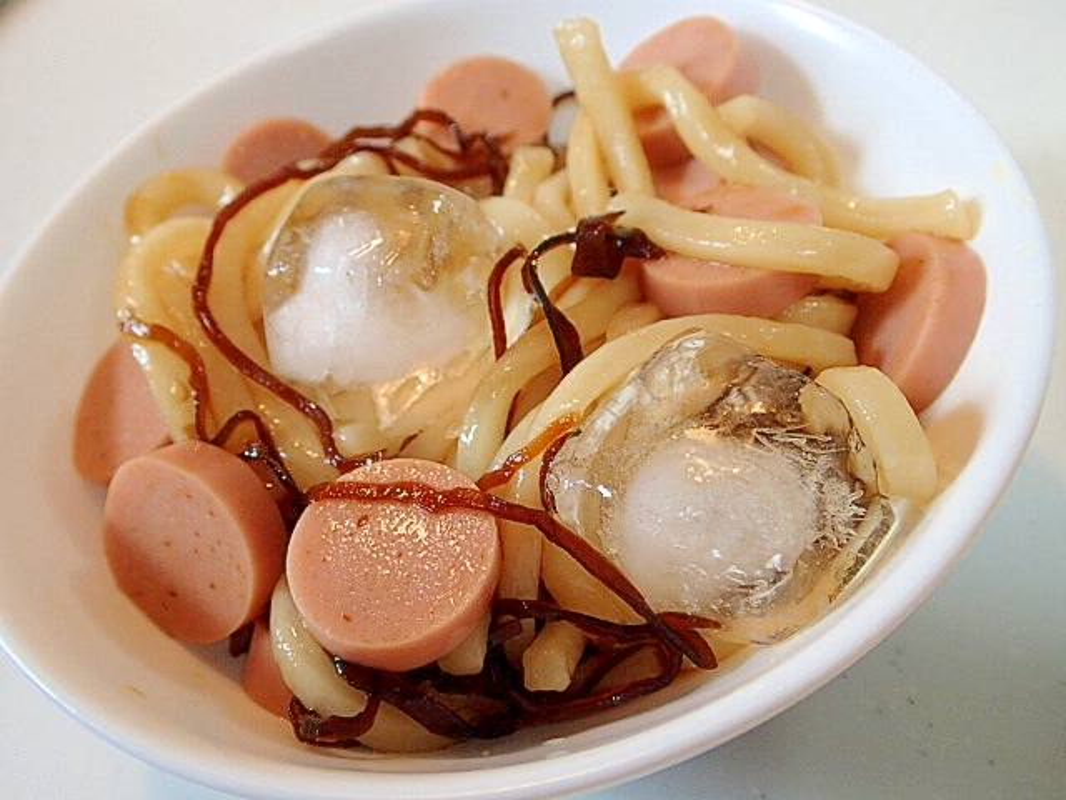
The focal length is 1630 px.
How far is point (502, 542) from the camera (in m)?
0.17
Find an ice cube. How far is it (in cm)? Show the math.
Location: (717, 479)
Endpoints: (553, 459), (880, 502)
Size in the image = √((880 - 553)² + (502 - 459)²) = 330 px
True size ≈ 3.4 cm
Distance from the camera = focal length · true size / size in the image = 1630 · 3.4 / 330 = 16.8 cm
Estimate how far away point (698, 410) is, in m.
0.17
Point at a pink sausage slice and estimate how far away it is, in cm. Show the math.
Location: (393, 570)
Endpoints: (293, 599), (498, 542)
Size in the image = √((498 - 293)² + (599 - 542)²) = 213 px
True size ≈ 2.2 cm
Distance from the camera = focal length · true size / size in the image = 1630 · 2.2 / 213 = 16.8 cm
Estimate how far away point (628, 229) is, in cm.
19.5
